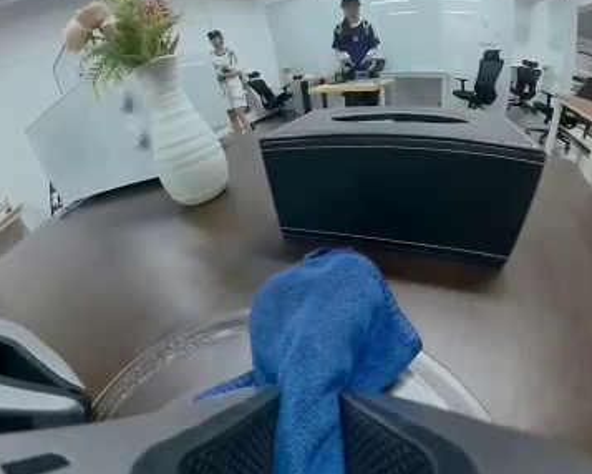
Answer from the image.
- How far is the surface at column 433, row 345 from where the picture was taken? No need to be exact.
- Approximately 0.13 m.
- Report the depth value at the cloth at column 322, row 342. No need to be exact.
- Approximately 0.10 m.
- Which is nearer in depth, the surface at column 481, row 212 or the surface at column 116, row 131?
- The surface at column 481, row 212.
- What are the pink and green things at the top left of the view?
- They are flowers with green leaves.
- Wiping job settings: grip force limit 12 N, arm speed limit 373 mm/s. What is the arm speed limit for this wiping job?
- The arm speed limit is 373 mm/s.
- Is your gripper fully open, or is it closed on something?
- Closed on something
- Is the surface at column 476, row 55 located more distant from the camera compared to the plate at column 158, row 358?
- Yes.
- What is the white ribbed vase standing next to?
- The vase is standing next to a black box with a slot in its top.
